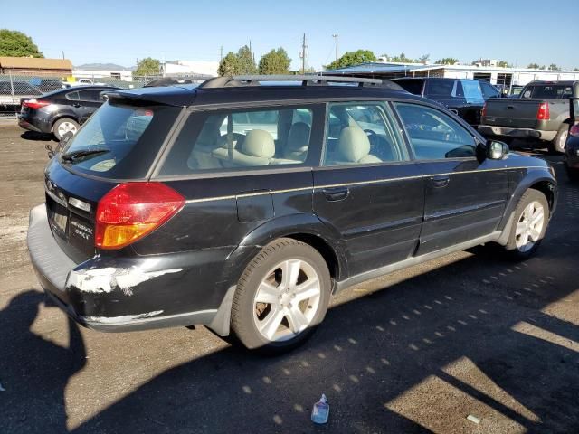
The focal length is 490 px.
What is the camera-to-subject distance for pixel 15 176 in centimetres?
873

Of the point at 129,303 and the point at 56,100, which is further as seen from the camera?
the point at 56,100

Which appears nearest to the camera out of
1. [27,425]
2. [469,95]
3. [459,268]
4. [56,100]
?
[27,425]

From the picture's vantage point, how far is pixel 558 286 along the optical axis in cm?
443

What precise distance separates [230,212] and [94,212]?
2.40 feet

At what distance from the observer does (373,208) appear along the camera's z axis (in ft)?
11.5

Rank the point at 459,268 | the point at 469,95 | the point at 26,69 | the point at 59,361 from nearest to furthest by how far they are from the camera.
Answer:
the point at 59,361
the point at 459,268
the point at 469,95
the point at 26,69

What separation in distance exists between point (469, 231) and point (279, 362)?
219 centimetres

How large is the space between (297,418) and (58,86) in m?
20.2

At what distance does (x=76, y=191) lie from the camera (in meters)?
2.85

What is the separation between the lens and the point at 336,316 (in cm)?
381

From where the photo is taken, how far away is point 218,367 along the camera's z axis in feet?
10.1

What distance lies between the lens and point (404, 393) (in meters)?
2.87

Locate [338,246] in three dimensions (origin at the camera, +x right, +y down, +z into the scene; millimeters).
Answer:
(336, 200, 3350)

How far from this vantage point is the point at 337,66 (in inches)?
2749

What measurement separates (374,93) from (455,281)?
1928 mm

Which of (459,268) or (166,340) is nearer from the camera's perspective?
(166,340)

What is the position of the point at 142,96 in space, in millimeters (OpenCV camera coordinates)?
(-906, -744, 3029)

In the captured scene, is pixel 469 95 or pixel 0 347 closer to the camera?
pixel 0 347

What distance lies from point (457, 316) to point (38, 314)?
3.22 metres

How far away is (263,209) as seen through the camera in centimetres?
294

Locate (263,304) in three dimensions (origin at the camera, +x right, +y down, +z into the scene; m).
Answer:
(-0.17, 0.58, 3.29)

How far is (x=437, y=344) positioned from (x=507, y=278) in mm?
1624
